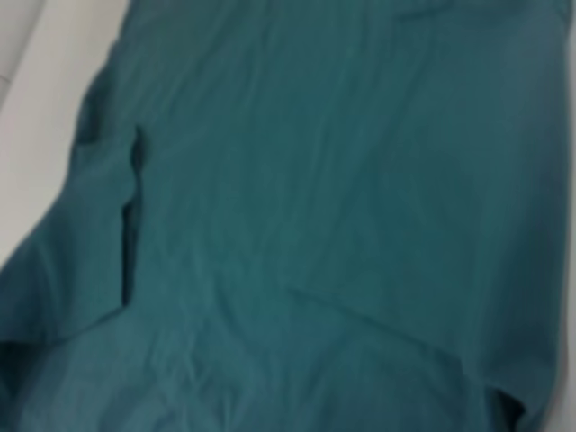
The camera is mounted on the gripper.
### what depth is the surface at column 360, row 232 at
Around 0.289 m.

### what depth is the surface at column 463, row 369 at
Around 0.229 m.

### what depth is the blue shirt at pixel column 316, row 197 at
Around 0.322 m.

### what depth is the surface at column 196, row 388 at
Around 0.320 m.

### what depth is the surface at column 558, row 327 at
Around 0.218 m.

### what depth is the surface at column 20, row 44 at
Around 0.985 m.

